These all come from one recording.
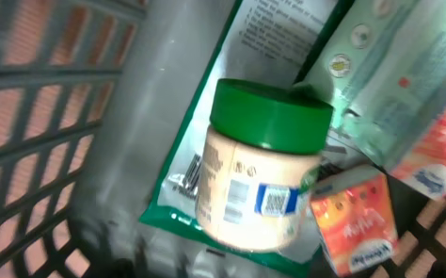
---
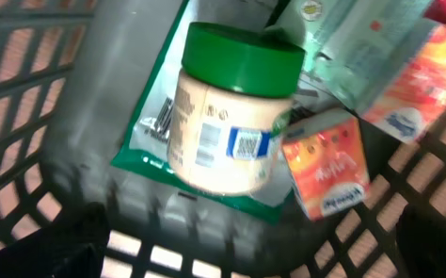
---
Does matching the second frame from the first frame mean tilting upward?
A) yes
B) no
B) no
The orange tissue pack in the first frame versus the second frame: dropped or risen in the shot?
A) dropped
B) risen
A) dropped
